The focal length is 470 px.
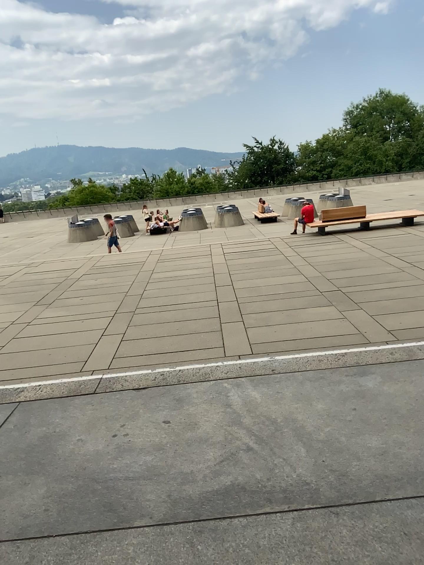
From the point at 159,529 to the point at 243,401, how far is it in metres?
1.14

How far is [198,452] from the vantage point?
8.14 feet

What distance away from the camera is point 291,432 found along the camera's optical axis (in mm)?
2574

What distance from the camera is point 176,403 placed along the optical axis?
3.06 m

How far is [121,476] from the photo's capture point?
7.68ft

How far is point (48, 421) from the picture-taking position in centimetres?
297

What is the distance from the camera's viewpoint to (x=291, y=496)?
2.07m

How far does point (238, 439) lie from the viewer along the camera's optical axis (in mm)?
2568

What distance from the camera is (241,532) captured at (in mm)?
1896

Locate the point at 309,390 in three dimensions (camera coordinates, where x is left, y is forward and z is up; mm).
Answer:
(-625, 3043, -712)

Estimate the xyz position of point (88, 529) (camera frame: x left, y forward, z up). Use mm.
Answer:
(531, 2000, -1061)

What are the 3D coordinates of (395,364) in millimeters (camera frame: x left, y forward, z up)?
(-1309, 3367, -598)

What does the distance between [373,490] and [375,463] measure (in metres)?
0.20

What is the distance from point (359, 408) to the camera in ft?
9.04

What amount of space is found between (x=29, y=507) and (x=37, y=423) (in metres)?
0.84
